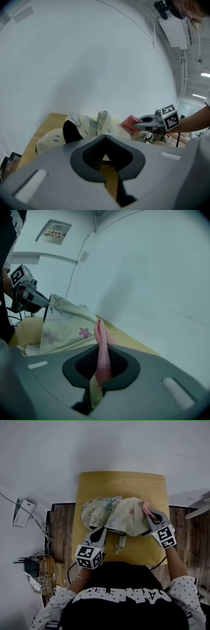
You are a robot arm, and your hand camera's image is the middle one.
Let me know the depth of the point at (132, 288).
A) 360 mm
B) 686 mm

A

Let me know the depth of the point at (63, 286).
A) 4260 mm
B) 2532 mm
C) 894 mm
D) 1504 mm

C

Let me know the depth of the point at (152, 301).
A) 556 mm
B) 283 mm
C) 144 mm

B

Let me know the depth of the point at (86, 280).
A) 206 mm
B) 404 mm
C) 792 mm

C

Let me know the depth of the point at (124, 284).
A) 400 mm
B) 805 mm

A

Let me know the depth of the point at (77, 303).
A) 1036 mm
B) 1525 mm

A

